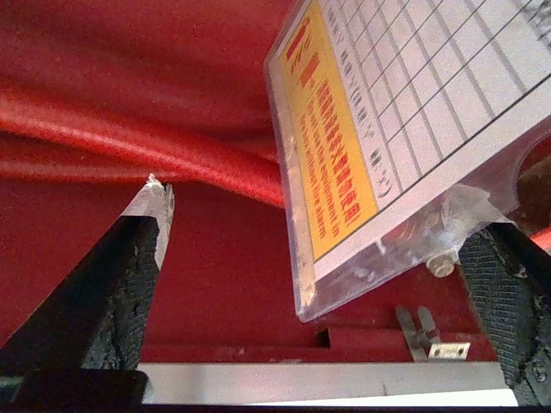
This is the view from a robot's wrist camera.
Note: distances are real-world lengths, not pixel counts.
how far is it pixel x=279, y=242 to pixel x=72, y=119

161 millimetres

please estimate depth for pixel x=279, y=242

272 millimetres

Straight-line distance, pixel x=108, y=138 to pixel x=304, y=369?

154 millimetres

